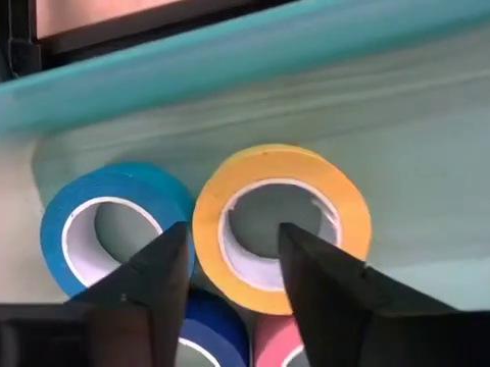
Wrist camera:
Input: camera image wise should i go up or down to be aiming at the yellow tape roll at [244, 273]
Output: down
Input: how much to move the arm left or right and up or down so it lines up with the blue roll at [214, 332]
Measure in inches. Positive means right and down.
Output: (-0.2, +1.6)
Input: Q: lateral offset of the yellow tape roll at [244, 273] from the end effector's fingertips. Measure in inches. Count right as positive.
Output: +0.2
